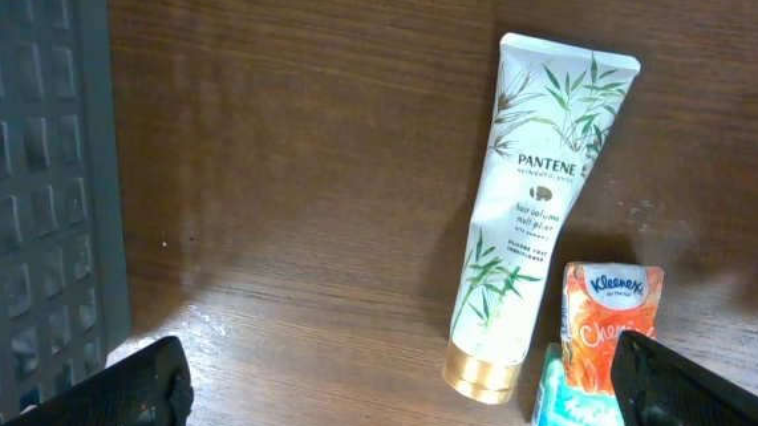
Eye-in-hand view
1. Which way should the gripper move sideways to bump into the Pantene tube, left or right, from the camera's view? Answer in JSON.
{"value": "right"}
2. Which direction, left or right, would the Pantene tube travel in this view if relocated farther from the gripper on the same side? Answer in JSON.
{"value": "right"}
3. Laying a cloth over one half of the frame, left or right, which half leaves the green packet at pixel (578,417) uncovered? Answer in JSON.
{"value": "left"}
